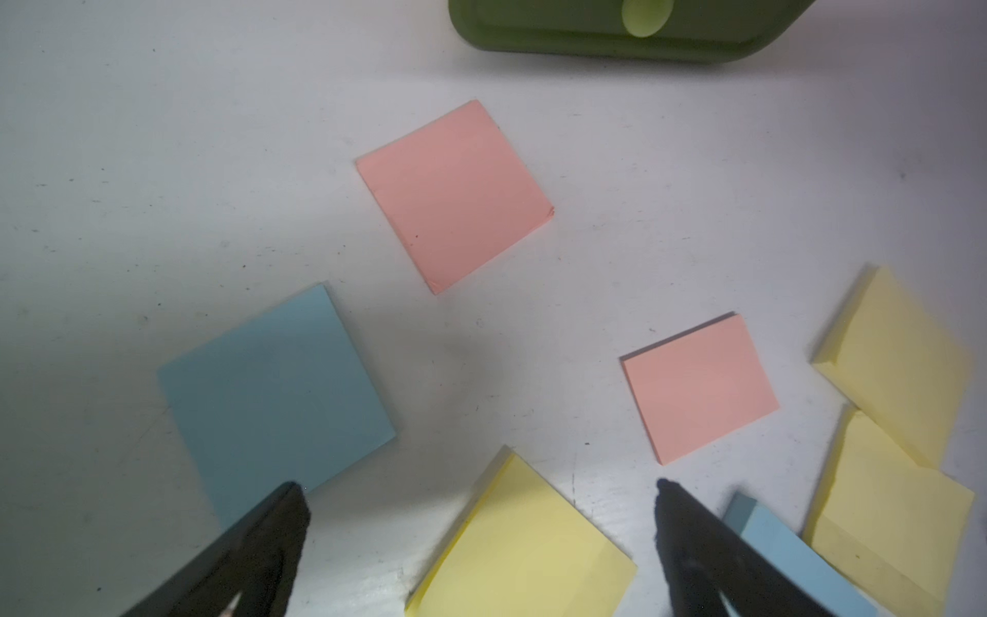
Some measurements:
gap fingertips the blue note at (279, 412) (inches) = 4.4
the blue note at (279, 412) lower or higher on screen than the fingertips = higher
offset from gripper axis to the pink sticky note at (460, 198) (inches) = left 0.6 and up 2.0
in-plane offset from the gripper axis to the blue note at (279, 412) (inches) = left 3.7 and down 0.9
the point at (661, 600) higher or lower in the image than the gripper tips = lower
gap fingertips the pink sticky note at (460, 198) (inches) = 5.4
